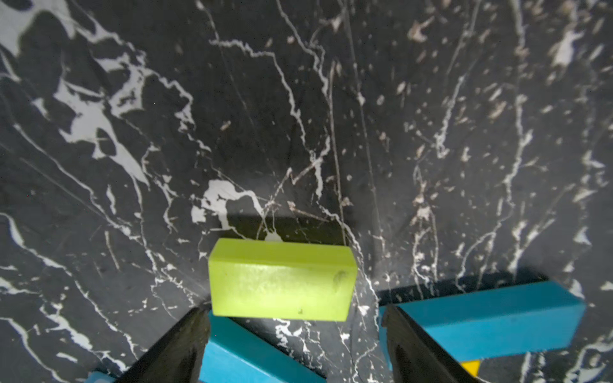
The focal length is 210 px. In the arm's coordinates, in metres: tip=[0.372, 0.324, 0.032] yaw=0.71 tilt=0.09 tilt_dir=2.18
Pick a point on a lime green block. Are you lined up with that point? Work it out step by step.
Lime green block: pixel (281, 281)
Spot straight below the gripper: (298, 314)
Error right in the picture ≈ -0.008 m
Error up in the picture ≈ 0.019 m
Picture right, in the arm's axes = (cos(yaw), sin(yaw)) = (cos(0.71), sin(0.71)) = (0.758, 0.652)
Picture up, in the arm's axes = (-sin(yaw), cos(yaw)) = (-0.652, 0.758)
Move = error right × picture right + error up × picture up = -0.008 × (0.758, 0.652) + 0.019 × (-0.652, 0.758) = (-0.018, 0.009) m
Target = tip + move = (0.372, 0.324) + (-0.018, 0.009) = (0.354, 0.333) m
Length of the move = √((-0.018)² + 0.009²) = 0.02012 m
Lined up (within 0.02 m)? 0.02012 ≥ 0.02, so no
